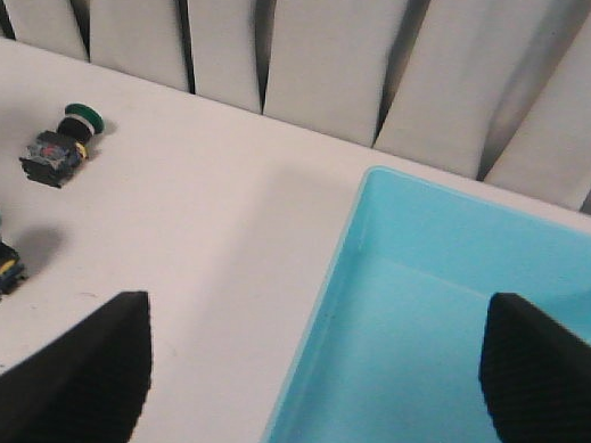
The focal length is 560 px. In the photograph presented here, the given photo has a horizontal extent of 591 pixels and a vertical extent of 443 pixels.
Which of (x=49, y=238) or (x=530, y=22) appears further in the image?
(x=49, y=238)

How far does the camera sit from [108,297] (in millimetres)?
453

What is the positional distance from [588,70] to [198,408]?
0.388 m

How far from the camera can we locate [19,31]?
62.2 cm

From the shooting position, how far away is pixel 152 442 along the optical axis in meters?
0.391

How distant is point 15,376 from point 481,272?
42.9 cm

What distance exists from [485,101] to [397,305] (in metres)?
0.201

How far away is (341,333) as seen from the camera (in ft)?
1.464

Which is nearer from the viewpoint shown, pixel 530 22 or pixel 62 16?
pixel 530 22

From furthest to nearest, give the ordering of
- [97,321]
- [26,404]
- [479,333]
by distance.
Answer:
[479,333] > [97,321] > [26,404]

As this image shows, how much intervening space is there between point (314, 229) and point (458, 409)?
19.3 centimetres

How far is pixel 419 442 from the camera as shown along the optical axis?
1.319 ft

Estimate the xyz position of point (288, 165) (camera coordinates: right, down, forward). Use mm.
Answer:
(-7, -56, 563)

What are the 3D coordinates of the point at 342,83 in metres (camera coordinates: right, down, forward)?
(0.044, -0.130, 0.524)

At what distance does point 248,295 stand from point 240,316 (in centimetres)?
2.0

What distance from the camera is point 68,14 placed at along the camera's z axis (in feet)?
1.906

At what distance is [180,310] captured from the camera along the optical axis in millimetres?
453

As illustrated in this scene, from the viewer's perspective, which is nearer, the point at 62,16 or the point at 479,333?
the point at 479,333

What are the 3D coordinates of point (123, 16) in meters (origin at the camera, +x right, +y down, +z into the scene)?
(-0.167, -0.200, 0.549)

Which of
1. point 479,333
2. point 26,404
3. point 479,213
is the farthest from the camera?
point 479,333

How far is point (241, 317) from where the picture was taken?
454mm

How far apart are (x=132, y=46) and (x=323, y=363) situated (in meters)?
0.377

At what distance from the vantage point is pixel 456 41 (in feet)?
1.442
